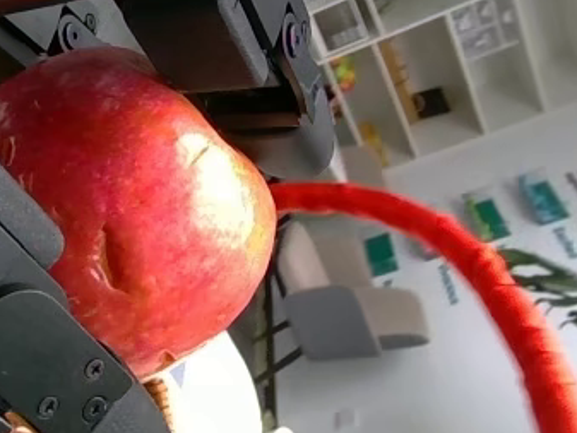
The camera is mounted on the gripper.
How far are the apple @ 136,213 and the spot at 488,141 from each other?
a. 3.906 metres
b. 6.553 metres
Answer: a
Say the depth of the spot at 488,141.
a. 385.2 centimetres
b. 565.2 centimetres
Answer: a
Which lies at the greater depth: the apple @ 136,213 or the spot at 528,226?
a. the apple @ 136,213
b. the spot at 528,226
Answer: b
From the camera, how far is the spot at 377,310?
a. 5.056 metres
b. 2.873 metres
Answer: b
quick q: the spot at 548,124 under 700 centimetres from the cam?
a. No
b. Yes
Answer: b
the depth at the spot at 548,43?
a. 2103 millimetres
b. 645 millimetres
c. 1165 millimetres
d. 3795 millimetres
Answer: d
